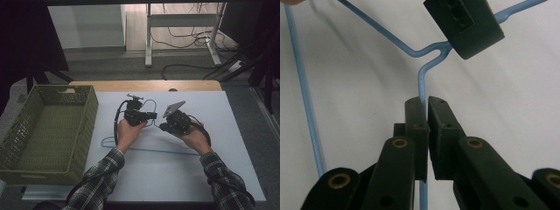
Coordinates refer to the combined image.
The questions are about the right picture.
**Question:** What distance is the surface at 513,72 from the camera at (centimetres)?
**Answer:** 19.1 cm

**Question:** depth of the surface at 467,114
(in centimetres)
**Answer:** 16.8 cm

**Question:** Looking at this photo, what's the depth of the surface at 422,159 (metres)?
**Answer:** 0.077 m

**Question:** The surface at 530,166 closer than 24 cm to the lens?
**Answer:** yes

